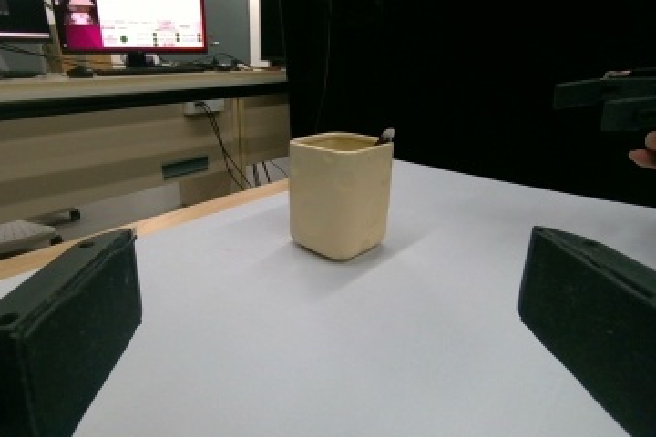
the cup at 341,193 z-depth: 0.351 metres
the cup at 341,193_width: 0.096 metres
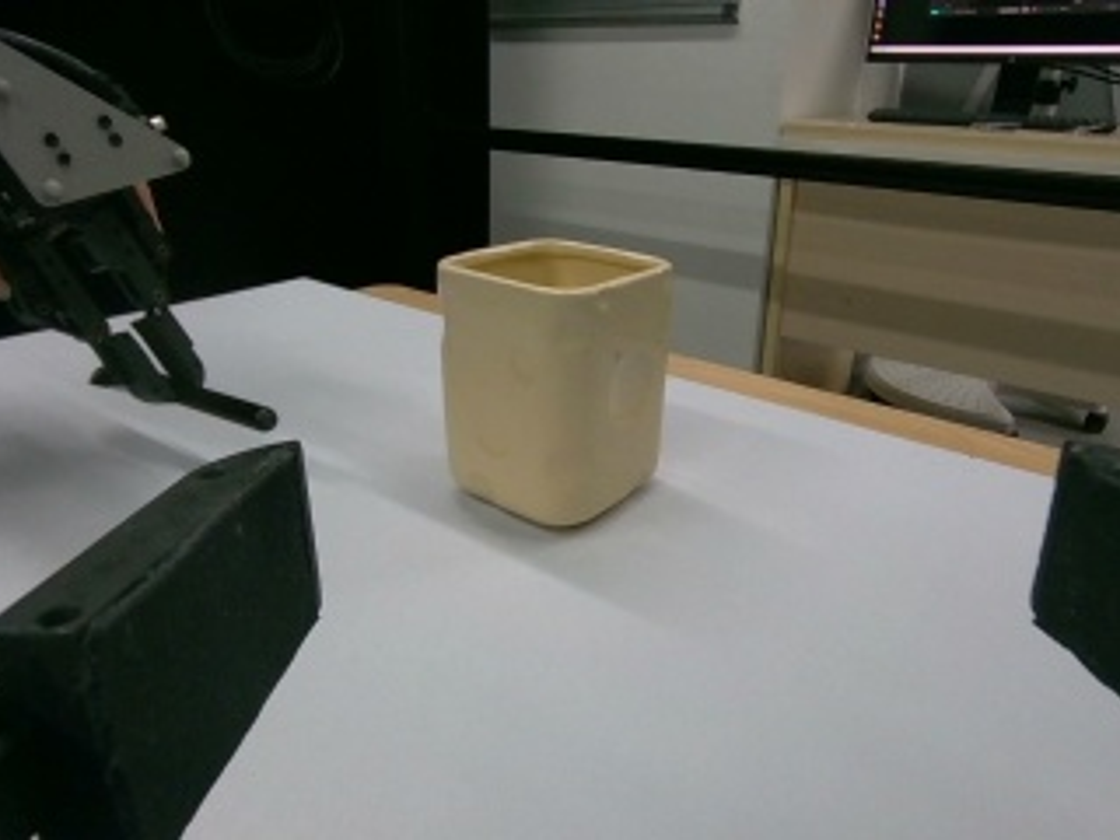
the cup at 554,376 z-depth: 0.295 metres
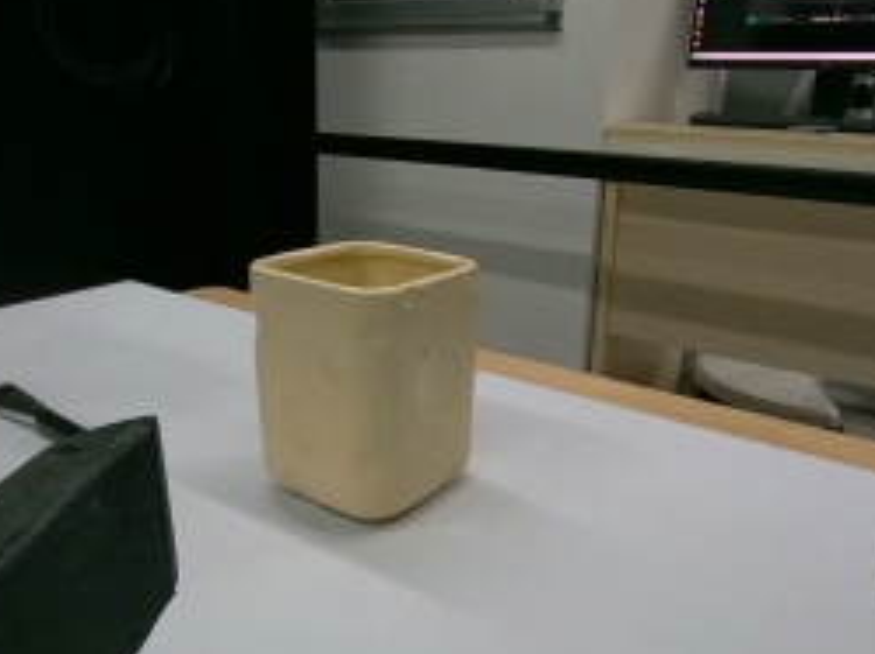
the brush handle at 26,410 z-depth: 0.426 metres
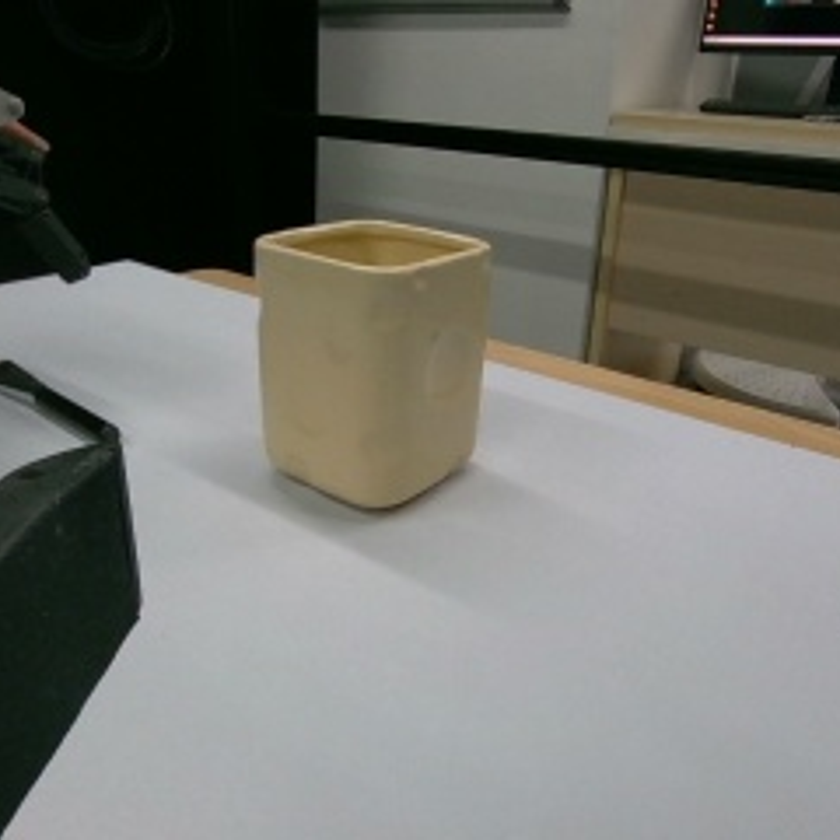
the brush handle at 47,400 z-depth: 0.406 metres
